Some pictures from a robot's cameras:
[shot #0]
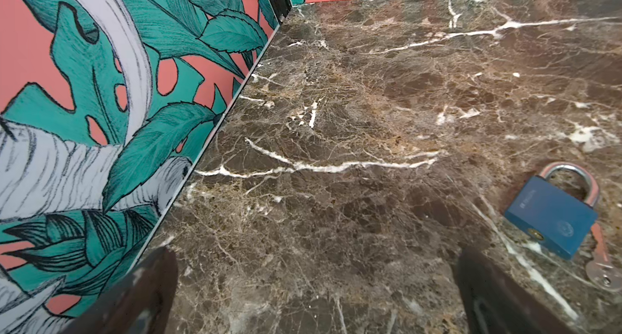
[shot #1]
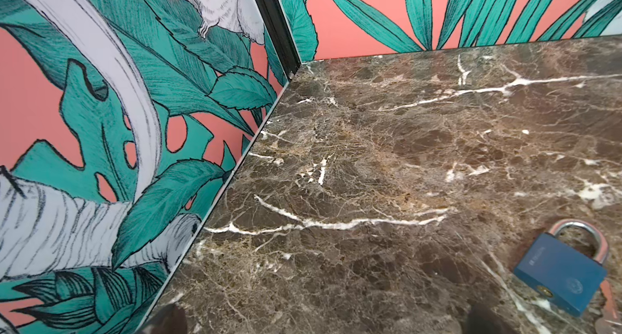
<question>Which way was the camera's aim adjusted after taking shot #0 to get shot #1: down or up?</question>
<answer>up</answer>
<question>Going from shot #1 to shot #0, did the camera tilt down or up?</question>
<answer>down</answer>
